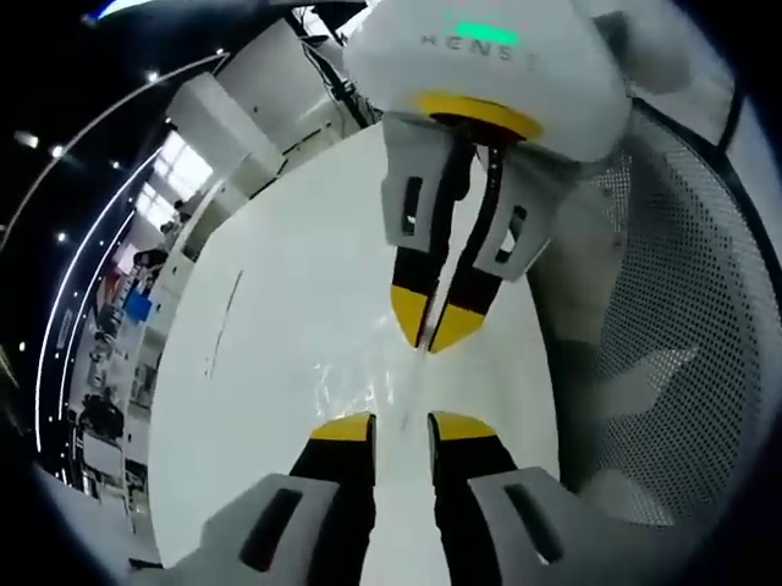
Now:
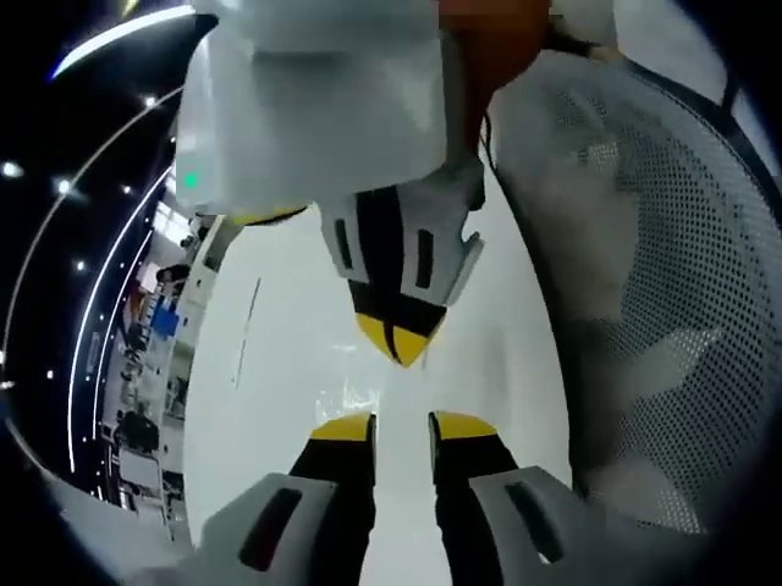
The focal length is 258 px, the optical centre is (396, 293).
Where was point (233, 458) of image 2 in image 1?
[203, 454]
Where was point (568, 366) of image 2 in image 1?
[557, 380]
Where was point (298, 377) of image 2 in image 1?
[279, 376]
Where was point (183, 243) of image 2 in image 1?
[163, 228]
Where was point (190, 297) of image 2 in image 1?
[164, 283]
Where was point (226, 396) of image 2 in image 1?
[198, 388]
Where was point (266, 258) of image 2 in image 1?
[252, 251]
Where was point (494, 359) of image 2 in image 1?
[487, 370]
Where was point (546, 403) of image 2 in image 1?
[536, 413]
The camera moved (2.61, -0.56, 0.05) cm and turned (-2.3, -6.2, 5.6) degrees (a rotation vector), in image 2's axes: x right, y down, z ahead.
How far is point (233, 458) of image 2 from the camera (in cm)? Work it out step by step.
Match in image 1: (203, 454)
Lens distortion: too large to triangulate
Depth ≈ 37.3 cm
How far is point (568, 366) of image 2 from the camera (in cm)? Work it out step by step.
Match in image 1: (557, 380)
Lens distortion: too large to triangulate
Depth ≈ 17.0 cm
